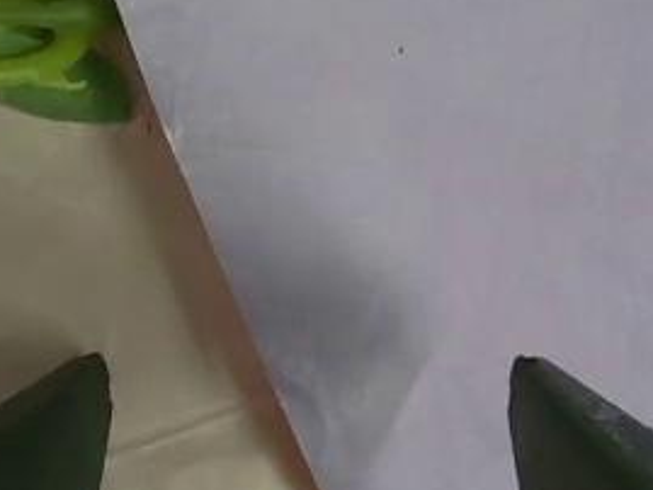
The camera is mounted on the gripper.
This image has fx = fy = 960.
| the surface at 44,483 z distance from camera (cm) | 11.5 |
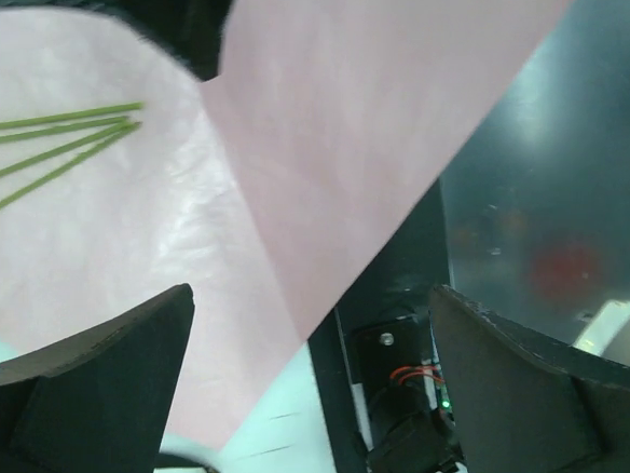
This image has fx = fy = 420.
| the surface at 449,446 z distance from camera (cm) | 34.8 |
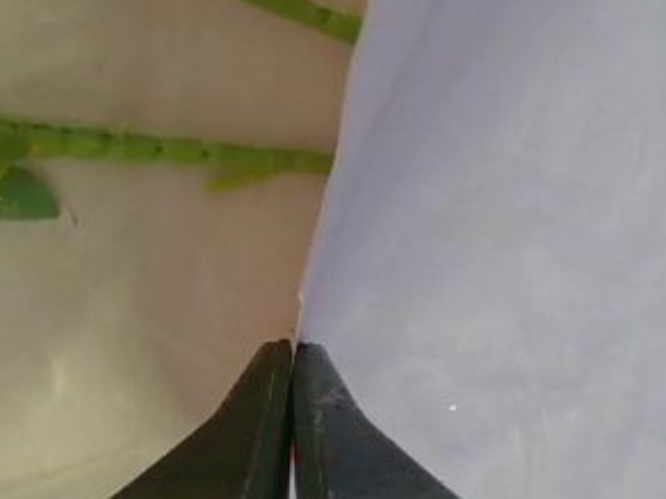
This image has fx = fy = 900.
| the surface at 350,53 z distance from camera (cm) | 17.3 |
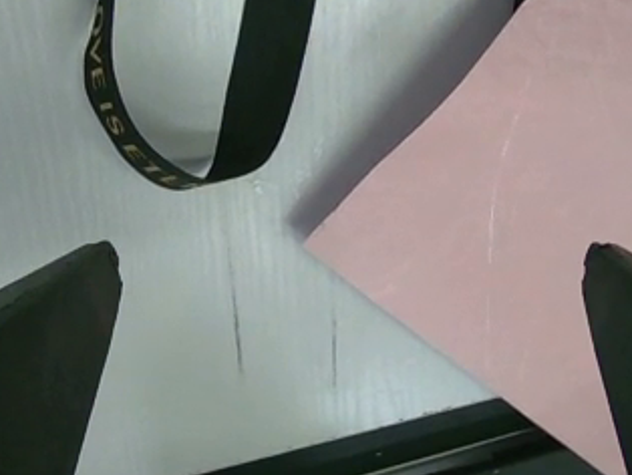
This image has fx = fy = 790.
| the surface at 359,417 z distance from camera (cm) | 34.8 |
